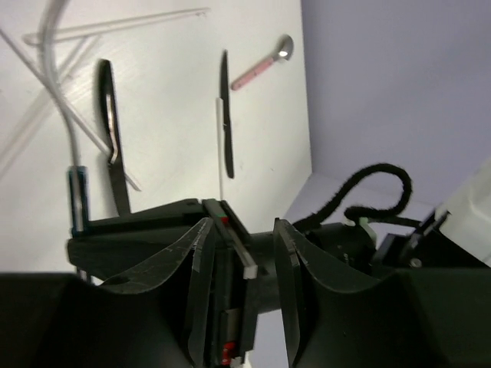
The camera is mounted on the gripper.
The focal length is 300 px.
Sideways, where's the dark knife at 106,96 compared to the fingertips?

left: 14.1 cm

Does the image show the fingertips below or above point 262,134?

below

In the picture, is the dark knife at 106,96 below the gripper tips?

no

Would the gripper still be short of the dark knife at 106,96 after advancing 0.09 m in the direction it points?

yes

